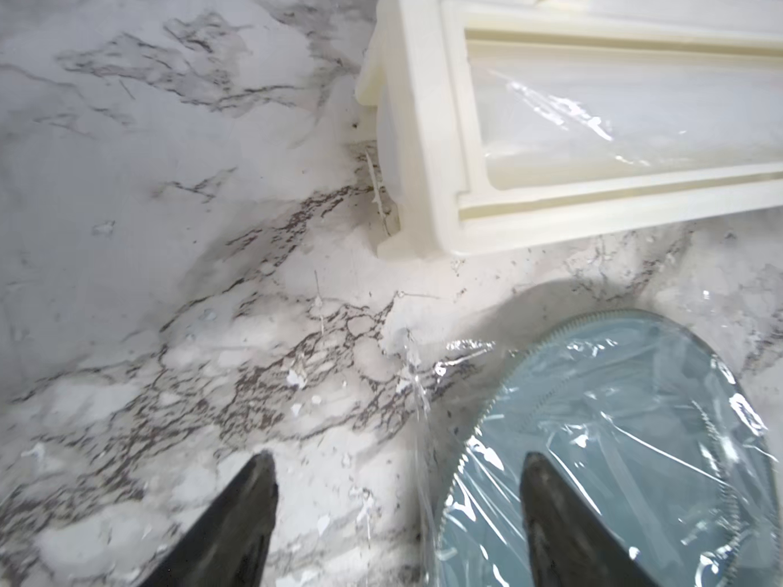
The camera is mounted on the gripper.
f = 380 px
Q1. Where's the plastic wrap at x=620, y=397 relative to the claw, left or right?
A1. right

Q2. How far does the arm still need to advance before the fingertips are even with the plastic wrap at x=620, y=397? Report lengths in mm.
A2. around 96 mm

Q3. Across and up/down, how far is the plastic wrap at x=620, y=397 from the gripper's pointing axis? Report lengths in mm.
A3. right 129 mm, down 79 mm

